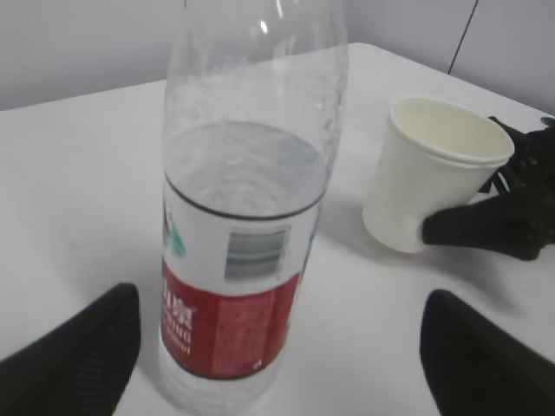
To shift a digital zoom from framing the bottle at 241,182 to framing the cup, which horizontal direction must the view pan in the image, right or left?
Answer: right
If the cup had been mistakenly moved to exactly where the bottle at 241,182 is, which way would it need to go back in the image, right or left?
Answer: right
If a portrait-mode effect kept the foreground crisp and blurred the background, which of the bottle at 241,182 or the cup would end up blurrier?
Answer: the cup
In a nearest-first ordering of the cup and the bottle at 241,182 by distance from the camera, would placing the bottle at 241,182 second be wrong or correct?
Answer: wrong
